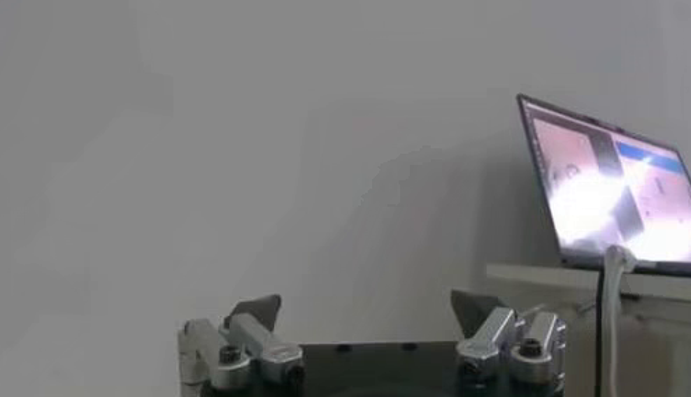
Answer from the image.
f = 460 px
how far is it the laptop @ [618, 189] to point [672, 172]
Approximately 6.6 inches
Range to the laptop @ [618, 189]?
Approximately 25.6 inches
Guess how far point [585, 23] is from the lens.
Approximately 31.2 inches
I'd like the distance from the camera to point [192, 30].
Approximately 22.3 inches
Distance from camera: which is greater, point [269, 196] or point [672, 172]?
Point [672, 172]
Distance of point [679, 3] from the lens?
Approximately 34.6 inches
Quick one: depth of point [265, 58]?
Approximately 23.4 inches
